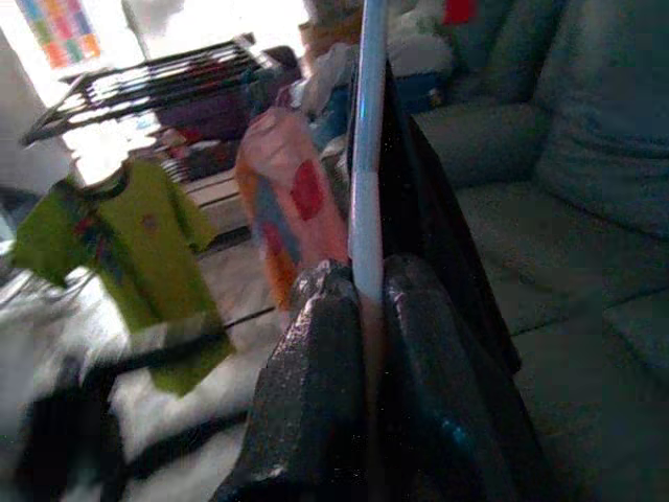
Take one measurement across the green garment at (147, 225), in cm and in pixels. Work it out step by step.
Physical size ≈ 26.2 cm
Opposite edges: (109, 292), (171, 184)
Apparent size = √((171 - 109)² + (292 - 184)²) = 125 px
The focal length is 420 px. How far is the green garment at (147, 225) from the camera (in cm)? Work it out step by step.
Depth = focal length × physical size / apparent size = 420 × 26.2 / 125 = 88.0 cm
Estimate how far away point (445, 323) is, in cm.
6.6
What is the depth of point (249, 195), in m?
0.770
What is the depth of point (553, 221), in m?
0.851
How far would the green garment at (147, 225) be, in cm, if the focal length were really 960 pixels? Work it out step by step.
Depth = focal length × physical size / apparent size = 960 × 26.2 / 125 = 201.2 cm
